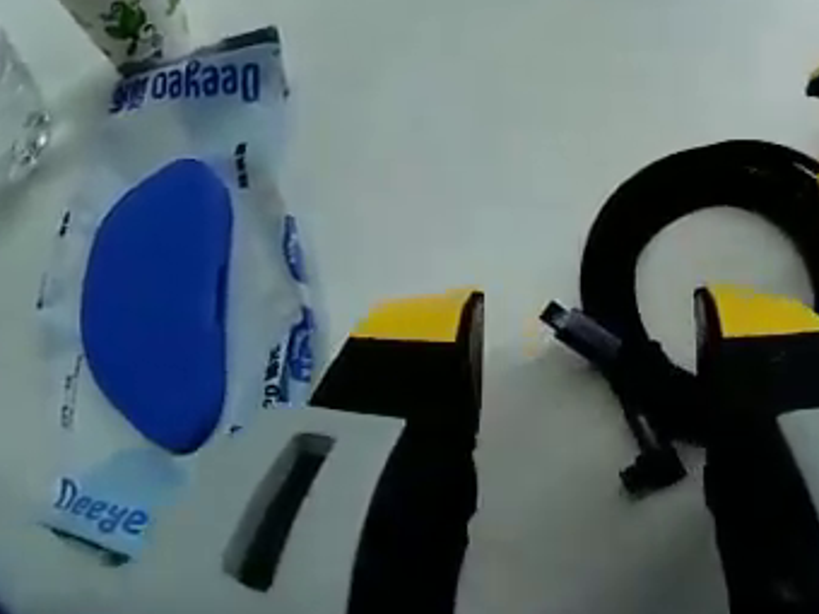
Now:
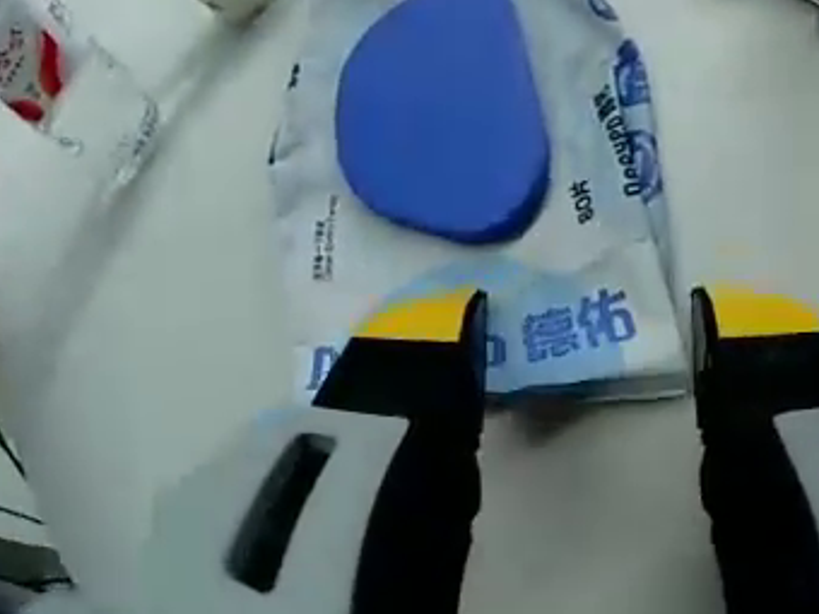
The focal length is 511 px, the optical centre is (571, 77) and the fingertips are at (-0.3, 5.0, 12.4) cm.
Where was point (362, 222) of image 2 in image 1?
[93, 390]
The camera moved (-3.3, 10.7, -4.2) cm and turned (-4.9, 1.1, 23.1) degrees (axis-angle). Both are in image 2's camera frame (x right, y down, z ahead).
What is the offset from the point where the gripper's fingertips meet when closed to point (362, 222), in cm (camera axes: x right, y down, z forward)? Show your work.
In image 1: (93, 390)
Lens distortion: too large to triangulate
Depth by eye: about 15.5 cm
Right of the camera: about -6.9 cm
Down from the camera: about 4.8 cm
Offset = (right, down, depth) - fingertips = (-6.9, 4.8, 15.5) - (-0.3, 5.0, 12.4) = (-6.6, -0.2, 3.1) cm
Would the fingertips close on that exact spot? no
